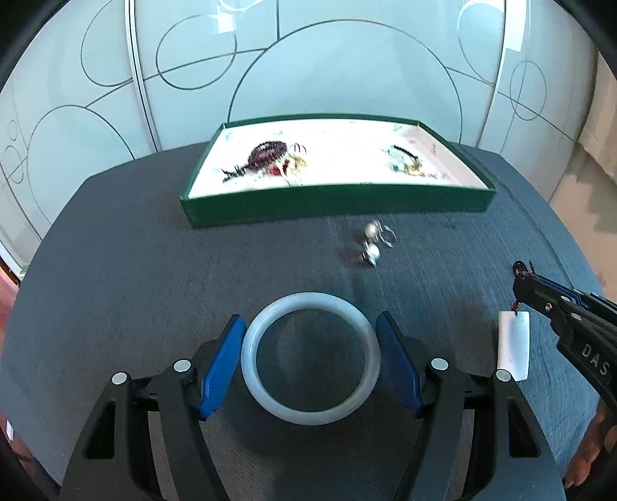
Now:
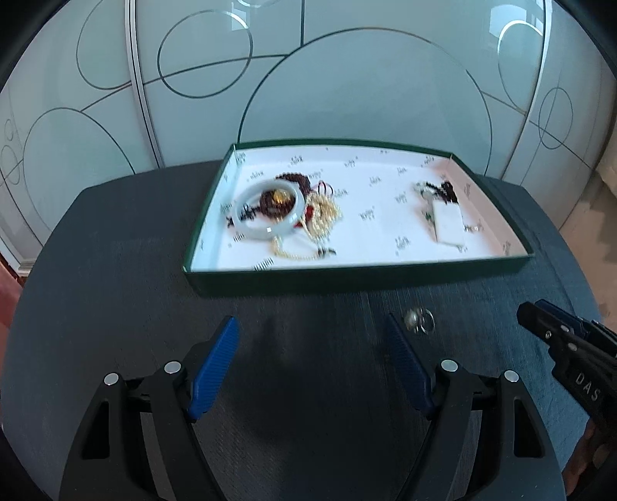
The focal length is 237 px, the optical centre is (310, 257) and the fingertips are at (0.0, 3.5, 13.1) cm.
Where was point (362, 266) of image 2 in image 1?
[327, 185]
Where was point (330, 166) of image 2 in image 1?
[305, 136]
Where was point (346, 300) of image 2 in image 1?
[315, 223]
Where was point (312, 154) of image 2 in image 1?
[290, 128]
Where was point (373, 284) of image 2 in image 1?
[338, 208]
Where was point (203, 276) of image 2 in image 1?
[197, 202]
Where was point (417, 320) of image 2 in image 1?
[375, 230]
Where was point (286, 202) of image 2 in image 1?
[268, 156]
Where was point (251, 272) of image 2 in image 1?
[238, 193]
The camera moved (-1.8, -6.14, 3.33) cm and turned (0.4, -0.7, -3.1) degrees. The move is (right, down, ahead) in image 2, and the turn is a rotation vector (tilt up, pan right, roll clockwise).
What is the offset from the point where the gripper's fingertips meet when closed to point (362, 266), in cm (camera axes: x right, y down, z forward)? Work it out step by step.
Same point in image 1: (327, 185)
Lens distortion: small
Without the rotation = (327, 185) rotated by (-0.4, 0.7, 3.1) degrees = (334, 188)
Parallax in y = 188 - 266 = -78 px
Pixels from centre = 188 - 257 = -69 px
Depth = (focal length · move down - pixels from centre · move ahead) / parallax = (237 · (-6.14) - (-69) · 3.33) / (-78) = (-1455.18 - (-229.77)) / (-78) = -1225.41 / (-78) = 15.7 cm
Right of the camera = (x - centre x) · depth / focal length = (362 - 310) · 15.7 / 237 = 3.4 cm
Down from the camera = (y - centre y) · depth / focal length = (266 - 257) · 15.7 / 237 = 0.6 cm
Offset = (right, down, depth) - fingertips = (3.4, 0.6, 15.7) - (0.0, 3.5, 13.1) = (3.4, -2.9, 2.6) cm
Between the fingers? no
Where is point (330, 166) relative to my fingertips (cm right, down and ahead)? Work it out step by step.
Same point in image 1: (305, 136)
Lens distortion: too large to triangulate
Depth by eye ≈ 29.9 cm
Right of the camera ≈ 2.6 cm
Down from the camera ≈ -12.2 cm
Offset = (right, down, depth) - fingertips = (2.6, -12.2, 29.9) - (0.0, 3.5, 13.1) = (2.6, -15.7, 16.8) cm
Between the fingers? no
